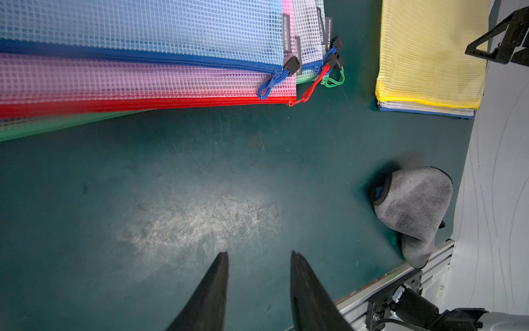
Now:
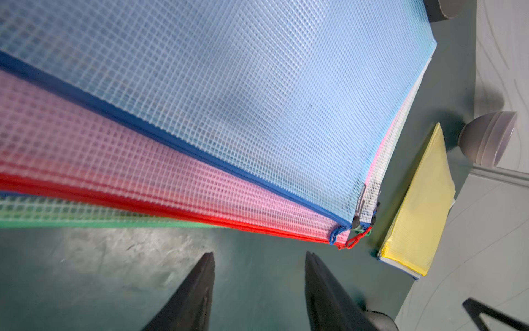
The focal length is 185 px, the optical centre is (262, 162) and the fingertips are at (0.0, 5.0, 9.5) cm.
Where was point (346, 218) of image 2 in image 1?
[271, 62]
